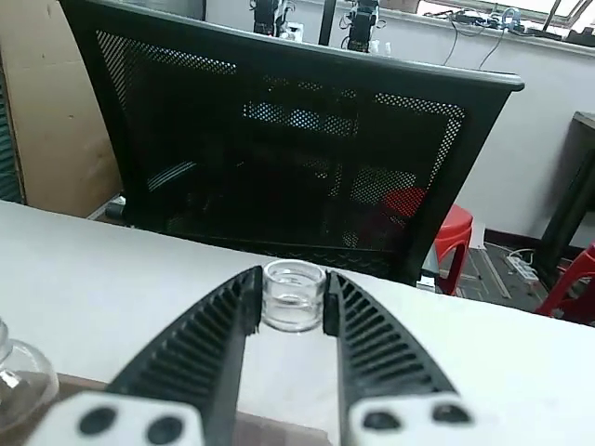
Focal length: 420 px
Need depth of pixel (208, 367) from the camera.
0.09 m
Estimate the camera's range to pixel (575, 194).
1.87 m
Please report the distance between the lens and pixel (572, 227).
1.89 m
From the viewpoint of this shot, is pixel (499, 27) under 0.9 m away?
no
Give me the depth of pixel (499, 137).
1.91 m
how far is pixel (572, 227) from pixel (499, 27) in real life
0.93 m
